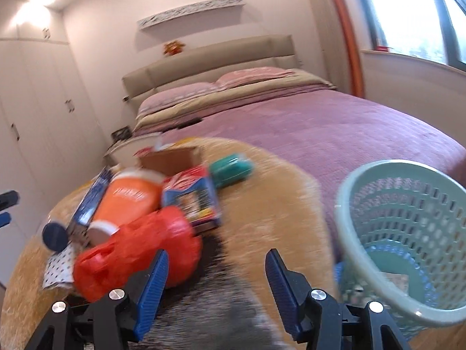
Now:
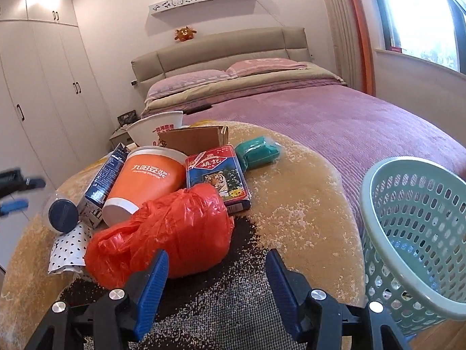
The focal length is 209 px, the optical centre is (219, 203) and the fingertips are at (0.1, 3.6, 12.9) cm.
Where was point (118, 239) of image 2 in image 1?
[98, 259]
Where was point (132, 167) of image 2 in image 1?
[114, 190]
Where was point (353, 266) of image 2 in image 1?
[319, 279]
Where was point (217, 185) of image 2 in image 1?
[188, 206]
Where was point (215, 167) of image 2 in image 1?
[188, 187]
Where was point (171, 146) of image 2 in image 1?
[151, 167]
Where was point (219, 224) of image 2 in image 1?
[183, 244]
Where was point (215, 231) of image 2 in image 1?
[178, 251]
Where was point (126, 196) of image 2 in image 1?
[108, 218]
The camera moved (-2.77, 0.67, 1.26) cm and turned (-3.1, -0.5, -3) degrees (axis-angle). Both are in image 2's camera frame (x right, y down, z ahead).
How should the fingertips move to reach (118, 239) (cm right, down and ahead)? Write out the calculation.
Match in image 1: (98, 259)
Lens distortion: too large to triangulate
Estimated depth ≈ 13.6 cm
Right of the camera ≈ -7.3 cm
Down from the camera ≈ 2.6 cm
Offset = (right, down, depth) − fingertips = (-7.3, 2.6, 13.6) − (0.1, 3.6, 12.9) = (-7.4, -1.0, 0.7) cm
Between the fingers? no
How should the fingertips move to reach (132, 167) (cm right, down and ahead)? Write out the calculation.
Match in image 1: (114, 190)
Lens distortion: too large to triangulate
Estimated depth ≈ 23.0 cm
Right of the camera ≈ -10.2 cm
Down from the camera ≈ -4.3 cm
Offset = (right, down, depth) − fingertips = (-10.2, -4.3, 23.0) − (0.1, 3.6, 12.9) = (-10.3, -7.9, 10.1) cm
Between the fingers? no
